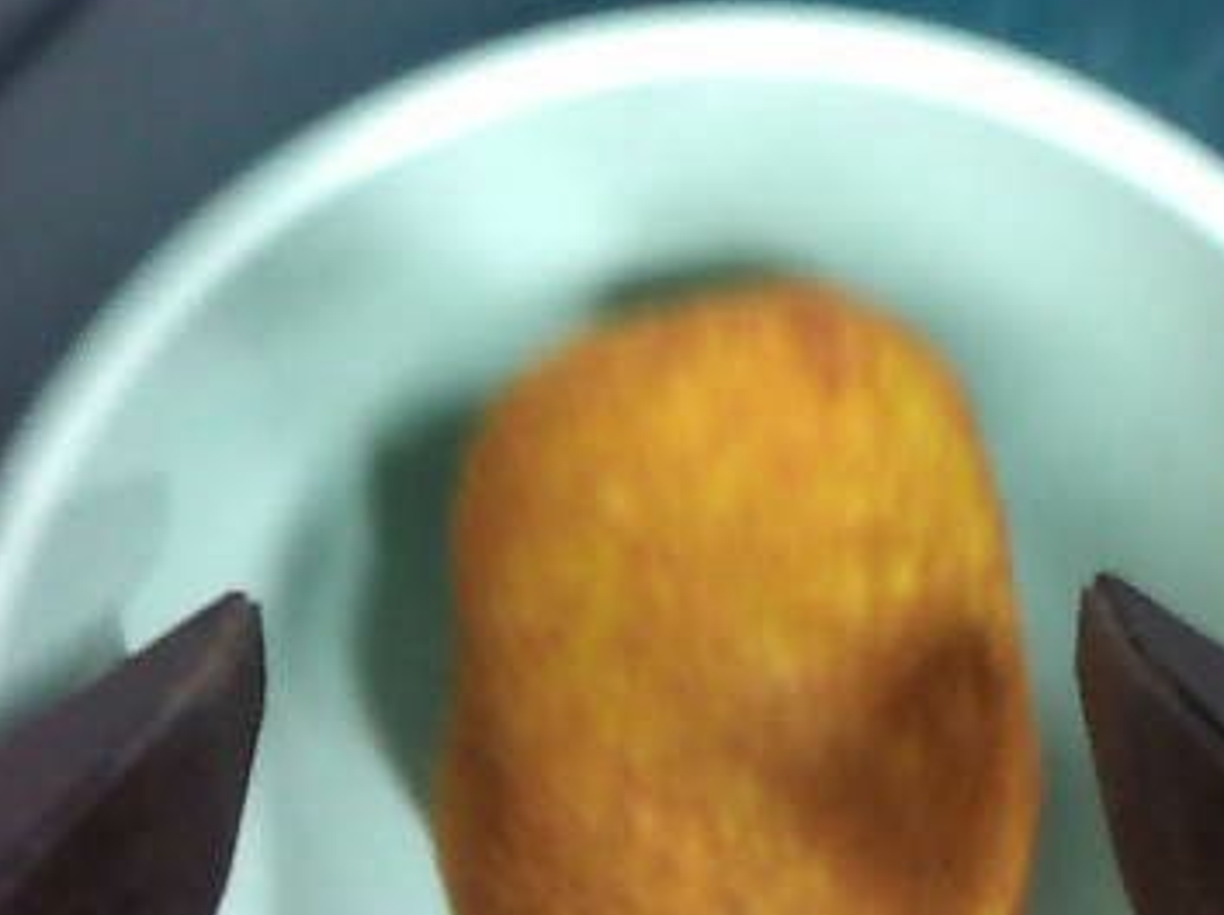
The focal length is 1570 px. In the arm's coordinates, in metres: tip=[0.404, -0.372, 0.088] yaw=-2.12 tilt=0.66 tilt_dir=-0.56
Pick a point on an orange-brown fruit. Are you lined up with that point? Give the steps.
Orange-brown fruit: at (740, 681)
Spot straight below the gripper: (690, 636)
Gap right in the picture: about 0.005 m
Gap up in the picture: about -0.004 m
Picture right, in the arm's axes = (cos(yaw), sin(yaw)) = (cos(-2.12), sin(-2.12)) = (-0.522, -0.853)
Picture up, in the arm's axes = (-sin(yaw), cos(yaw)) = (0.853, -0.522)
Move = gap right * picture right + gap up * picture up = 0.005 * (-0.522, -0.853) + (-0.004) * (0.853, -0.522) = (-0.006, -0.002) m
Target = tip + move = (0.404, -0.372) + (-0.006, -0.002) = (0.398, -0.374) m
Distance to move = sqrt((-0.006)^2 + (-0.002)^2) = 0.006 m
Lined up (within 0.02 m)? 0.006 < 0.02, so yes
